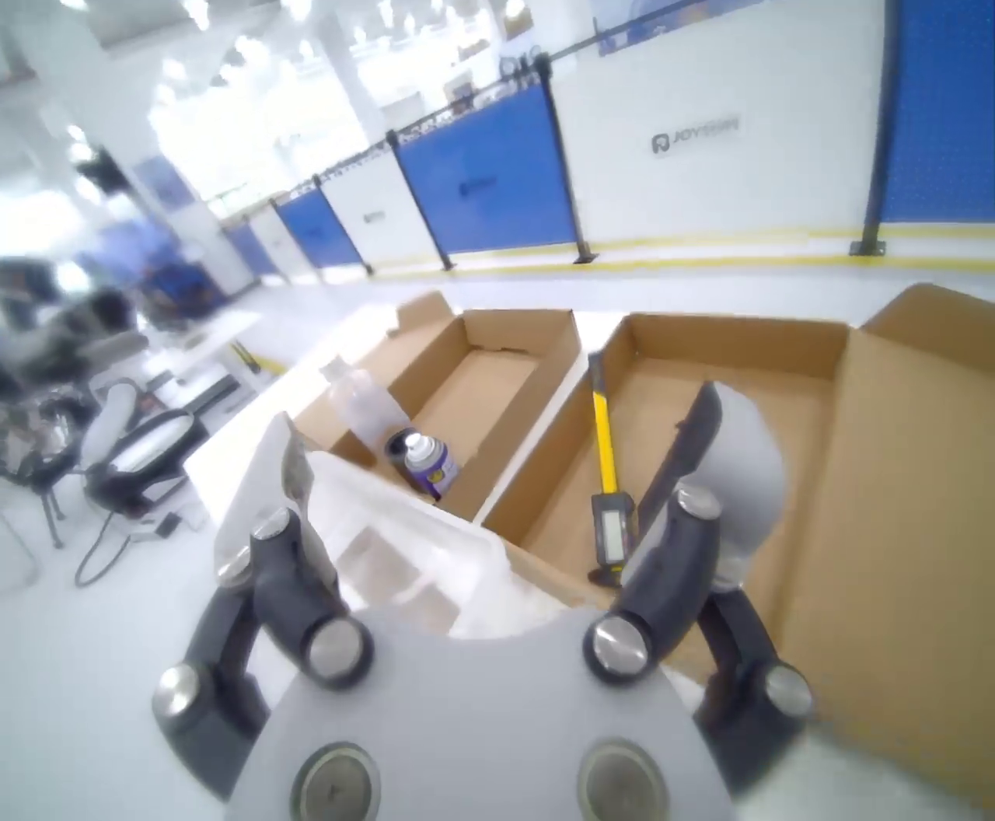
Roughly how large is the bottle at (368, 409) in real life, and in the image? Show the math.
Physical span: about 11.8 cm
Opposite edges: (328, 363), (391, 435)
Span in pixels = sqrt((391 - 328)^2 + (435 - 363)^2) = 96 px
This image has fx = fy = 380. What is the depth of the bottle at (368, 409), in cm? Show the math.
Depth = focal length * physical span / span in pixels = 380 * 11.8 / 96 = 46.7 cm
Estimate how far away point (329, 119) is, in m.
3.400
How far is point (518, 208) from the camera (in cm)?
270.8
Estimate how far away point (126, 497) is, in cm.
220.8
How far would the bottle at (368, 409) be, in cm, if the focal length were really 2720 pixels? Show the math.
Depth = focal length * physical span / span in pixels = 2720 * 11.8 / 96 = 334.3 cm
